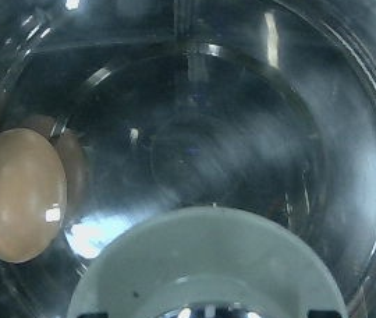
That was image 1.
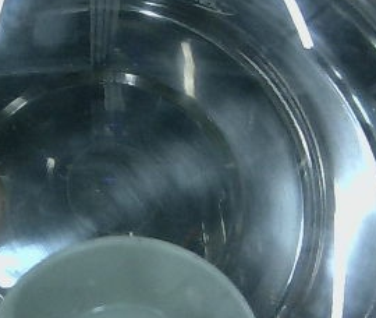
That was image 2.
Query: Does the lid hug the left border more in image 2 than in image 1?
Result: yes
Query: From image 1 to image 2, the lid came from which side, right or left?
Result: right
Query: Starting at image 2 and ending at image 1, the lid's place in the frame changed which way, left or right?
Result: right
